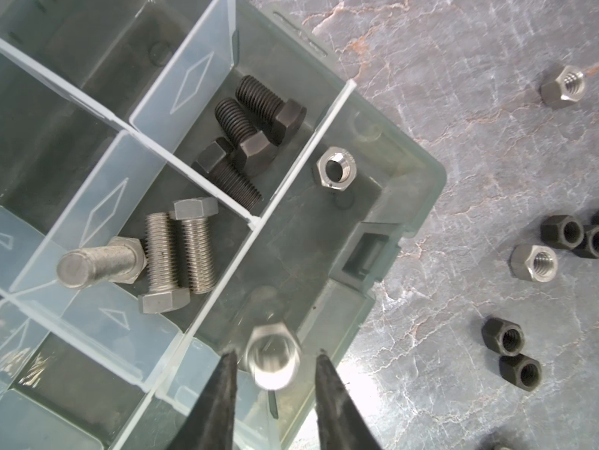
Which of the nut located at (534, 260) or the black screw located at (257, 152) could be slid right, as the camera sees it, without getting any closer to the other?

the nut

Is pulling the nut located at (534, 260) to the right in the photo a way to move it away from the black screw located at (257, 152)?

yes

